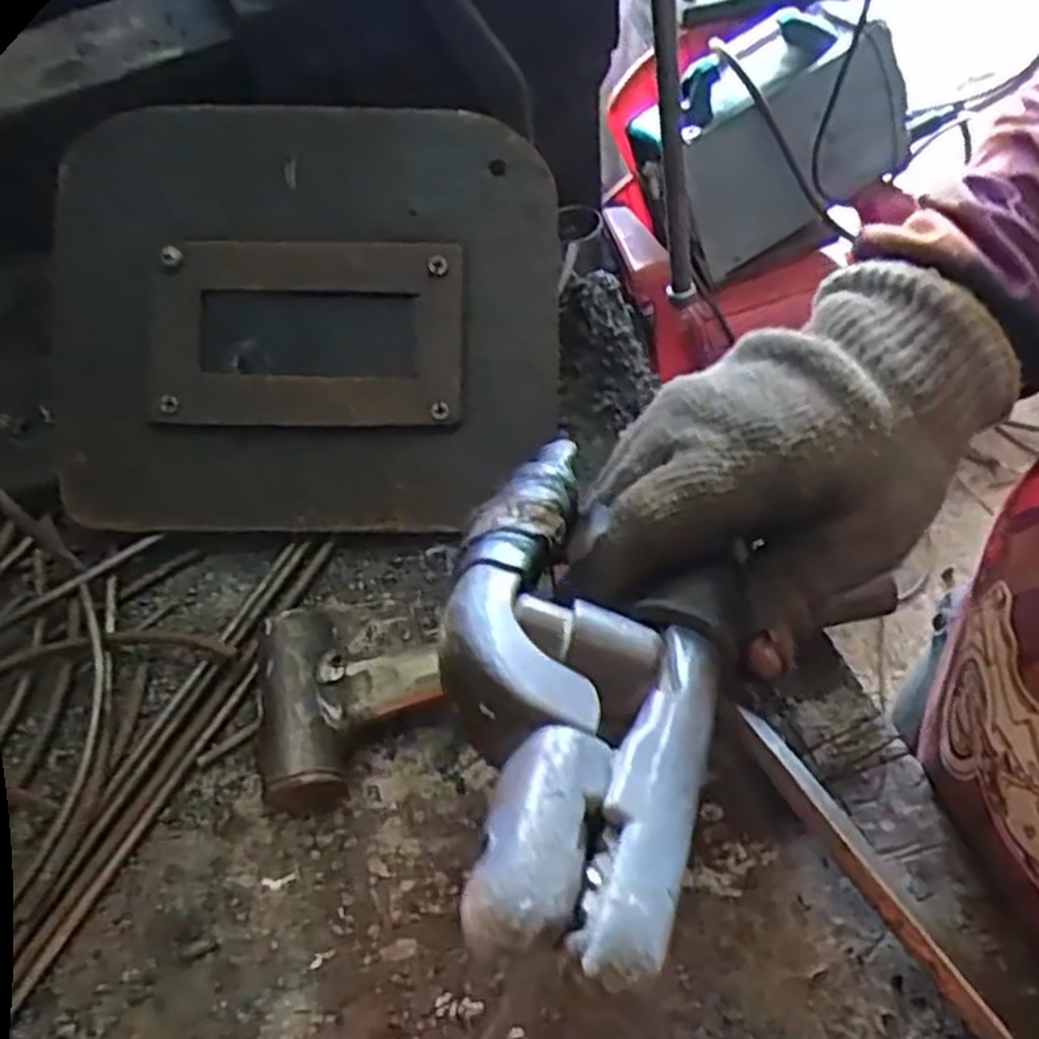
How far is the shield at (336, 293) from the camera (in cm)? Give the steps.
Edge pixels: (54, 319), (557, 319)
True span: about 23.0 cm
Span in pixels = 557 - 54 = 503 px
Focal length: about 870 px
Depth = focal length * true span / span in pixels = 870 * 23.0 / 503 = 39.8 cm
